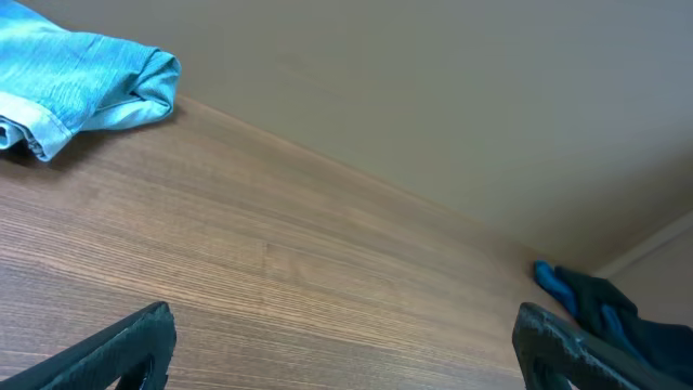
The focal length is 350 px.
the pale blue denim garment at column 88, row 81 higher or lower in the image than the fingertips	higher
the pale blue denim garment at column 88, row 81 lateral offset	left: 10.3 inches
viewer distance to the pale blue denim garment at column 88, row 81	13.8 inches
